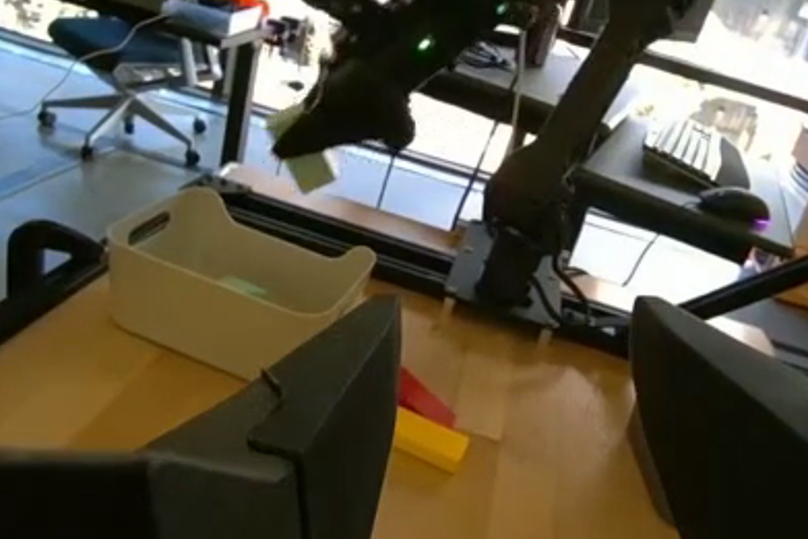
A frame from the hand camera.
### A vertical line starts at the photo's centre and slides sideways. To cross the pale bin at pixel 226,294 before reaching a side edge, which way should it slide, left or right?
left

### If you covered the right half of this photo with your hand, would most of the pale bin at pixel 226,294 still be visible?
yes

